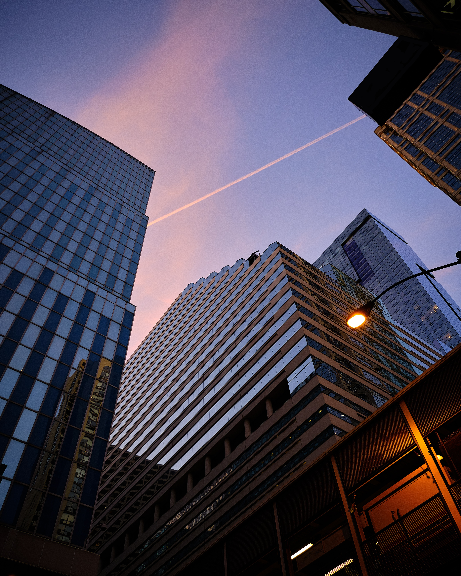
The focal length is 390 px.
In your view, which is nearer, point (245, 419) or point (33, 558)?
point (33, 558)

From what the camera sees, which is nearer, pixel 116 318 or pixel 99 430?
pixel 99 430

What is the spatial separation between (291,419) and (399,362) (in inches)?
1317

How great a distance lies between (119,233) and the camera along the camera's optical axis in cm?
5403

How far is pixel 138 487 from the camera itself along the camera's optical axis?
59719 mm

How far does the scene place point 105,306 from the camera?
41156 millimetres

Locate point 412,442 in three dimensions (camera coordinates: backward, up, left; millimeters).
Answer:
(-10906, -4317, -5072)

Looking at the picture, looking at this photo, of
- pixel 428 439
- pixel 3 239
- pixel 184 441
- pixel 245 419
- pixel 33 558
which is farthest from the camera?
pixel 184 441

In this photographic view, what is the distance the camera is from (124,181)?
222 feet

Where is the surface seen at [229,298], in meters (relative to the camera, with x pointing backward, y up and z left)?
(-71.75, -1.92, 0.27)

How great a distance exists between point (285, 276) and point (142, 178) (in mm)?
36233

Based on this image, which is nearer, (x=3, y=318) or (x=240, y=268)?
(x=3, y=318)

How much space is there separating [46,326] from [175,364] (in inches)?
1825

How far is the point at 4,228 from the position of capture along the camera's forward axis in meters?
39.3

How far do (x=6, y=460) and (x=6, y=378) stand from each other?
234 inches

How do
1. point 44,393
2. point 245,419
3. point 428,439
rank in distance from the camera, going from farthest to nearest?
1. point 245,419
2. point 44,393
3. point 428,439

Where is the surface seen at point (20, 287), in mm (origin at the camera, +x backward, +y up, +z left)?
(-34906, 15, 18718)

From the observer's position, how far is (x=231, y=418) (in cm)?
4891

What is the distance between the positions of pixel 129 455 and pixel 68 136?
56766 mm

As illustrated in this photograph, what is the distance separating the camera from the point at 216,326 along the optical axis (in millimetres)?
69938

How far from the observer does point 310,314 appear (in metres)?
49.1

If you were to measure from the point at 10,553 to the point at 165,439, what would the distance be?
138ft

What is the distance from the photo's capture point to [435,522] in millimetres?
9586
